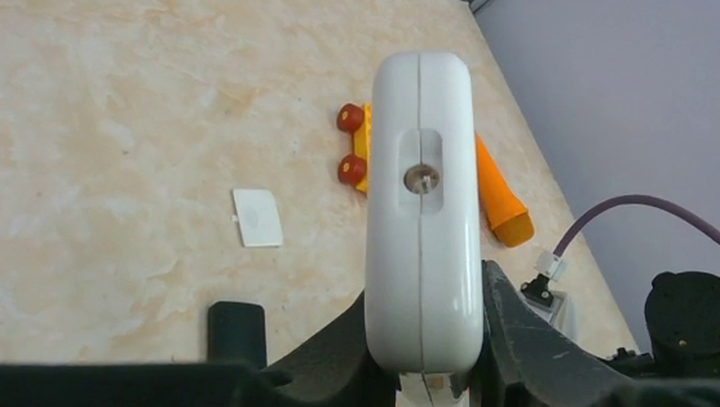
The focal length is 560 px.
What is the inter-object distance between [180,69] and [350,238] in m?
0.199

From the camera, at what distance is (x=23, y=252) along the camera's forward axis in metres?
0.343

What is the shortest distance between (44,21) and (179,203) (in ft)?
0.511

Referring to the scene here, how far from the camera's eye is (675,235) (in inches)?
30.57

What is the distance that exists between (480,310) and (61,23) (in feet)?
1.443

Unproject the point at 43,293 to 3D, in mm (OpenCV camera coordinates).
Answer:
(-175, 50, 339)

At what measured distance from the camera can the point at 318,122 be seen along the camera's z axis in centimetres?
55.5

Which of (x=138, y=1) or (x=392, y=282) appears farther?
(x=138, y=1)

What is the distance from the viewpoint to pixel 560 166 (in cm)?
88.2

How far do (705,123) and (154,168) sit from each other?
72.1 cm

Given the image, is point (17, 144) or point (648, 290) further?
point (648, 290)

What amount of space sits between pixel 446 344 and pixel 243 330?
0.332 metres

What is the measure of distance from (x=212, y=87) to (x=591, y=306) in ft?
1.859

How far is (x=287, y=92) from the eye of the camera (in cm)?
54.6

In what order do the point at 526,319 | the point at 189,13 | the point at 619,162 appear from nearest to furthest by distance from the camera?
the point at 526,319
the point at 189,13
the point at 619,162

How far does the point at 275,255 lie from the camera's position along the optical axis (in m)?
0.450

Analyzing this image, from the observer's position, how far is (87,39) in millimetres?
435

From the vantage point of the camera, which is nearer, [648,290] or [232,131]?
[232,131]

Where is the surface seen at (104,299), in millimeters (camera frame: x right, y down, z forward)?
(-151, 57, 357)

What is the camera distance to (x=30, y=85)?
391mm

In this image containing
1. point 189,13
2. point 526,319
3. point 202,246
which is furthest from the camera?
point 189,13

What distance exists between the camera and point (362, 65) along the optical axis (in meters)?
0.652

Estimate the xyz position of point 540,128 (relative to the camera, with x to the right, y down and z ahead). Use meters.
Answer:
(0.306, -0.127, 0.912)
